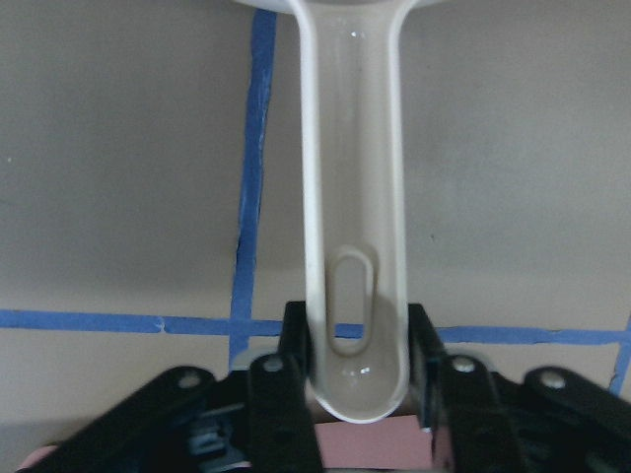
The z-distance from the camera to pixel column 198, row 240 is twenty-two centimetres.
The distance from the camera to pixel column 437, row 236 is twenty-three centimetres.
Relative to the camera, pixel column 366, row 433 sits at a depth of twenty-five centimetres.
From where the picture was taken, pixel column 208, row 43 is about twenty centimetres away.
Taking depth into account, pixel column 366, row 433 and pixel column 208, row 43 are twenty-one centimetres apart.
